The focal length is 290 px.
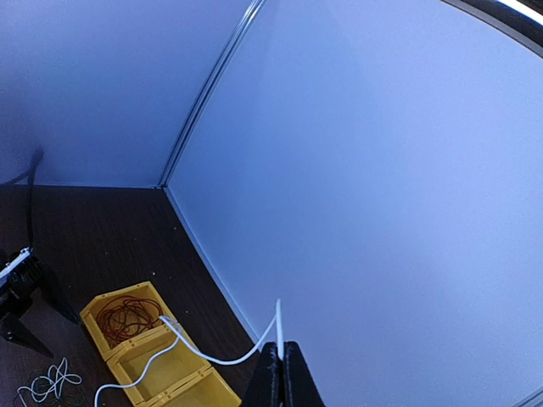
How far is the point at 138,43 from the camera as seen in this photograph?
651 millimetres

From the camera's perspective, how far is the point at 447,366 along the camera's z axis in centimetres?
43.4

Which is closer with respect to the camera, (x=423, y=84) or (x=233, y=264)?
(x=423, y=84)

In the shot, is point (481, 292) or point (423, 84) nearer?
point (481, 292)

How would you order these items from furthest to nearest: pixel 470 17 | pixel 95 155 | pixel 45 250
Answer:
pixel 95 155
pixel 45 250
pixel 470 17

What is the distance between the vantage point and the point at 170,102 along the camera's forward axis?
2.811 ft

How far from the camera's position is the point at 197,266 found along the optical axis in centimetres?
83.4

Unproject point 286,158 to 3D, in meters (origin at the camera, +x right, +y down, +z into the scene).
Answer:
(0.026, -0.106, 0.703)

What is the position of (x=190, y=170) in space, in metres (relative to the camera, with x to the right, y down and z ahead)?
(-0.295, -0.106, 0.966)

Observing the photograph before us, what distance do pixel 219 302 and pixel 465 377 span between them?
2.138 ft

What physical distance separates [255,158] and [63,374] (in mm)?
693

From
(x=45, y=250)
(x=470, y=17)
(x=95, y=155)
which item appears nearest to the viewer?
(x=470, y=17)

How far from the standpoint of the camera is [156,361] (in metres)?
0.527

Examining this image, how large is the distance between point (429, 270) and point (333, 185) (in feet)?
0.886

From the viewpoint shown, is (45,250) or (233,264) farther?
(233,264)

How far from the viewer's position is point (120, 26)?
1.915 ft

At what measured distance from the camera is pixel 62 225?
0.636m

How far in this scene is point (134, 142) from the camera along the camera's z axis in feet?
2.876

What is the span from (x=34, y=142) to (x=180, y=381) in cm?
75.6

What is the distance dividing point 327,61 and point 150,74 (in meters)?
0.510

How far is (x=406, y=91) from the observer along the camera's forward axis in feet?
1.661

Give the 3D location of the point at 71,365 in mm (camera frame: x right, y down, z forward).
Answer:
(-405, 324, 406)

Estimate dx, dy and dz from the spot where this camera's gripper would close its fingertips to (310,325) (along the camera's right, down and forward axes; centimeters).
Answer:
(8.1, 24.2, 55.4)

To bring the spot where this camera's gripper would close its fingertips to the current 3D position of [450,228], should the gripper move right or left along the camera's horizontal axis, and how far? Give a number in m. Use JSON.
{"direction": "right", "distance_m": 0.316}

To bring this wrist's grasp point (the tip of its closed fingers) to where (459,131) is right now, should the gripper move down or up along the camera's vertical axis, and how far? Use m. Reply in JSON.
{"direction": "up", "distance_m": 0.182}

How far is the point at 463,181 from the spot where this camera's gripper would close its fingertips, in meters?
0.494

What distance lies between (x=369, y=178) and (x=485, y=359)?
443 millimetres
